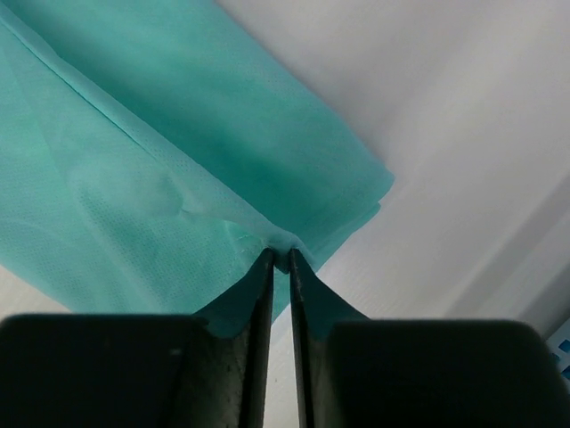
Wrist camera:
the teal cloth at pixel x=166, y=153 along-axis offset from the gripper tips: 0.047 m
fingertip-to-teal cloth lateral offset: 0.055 m to the left
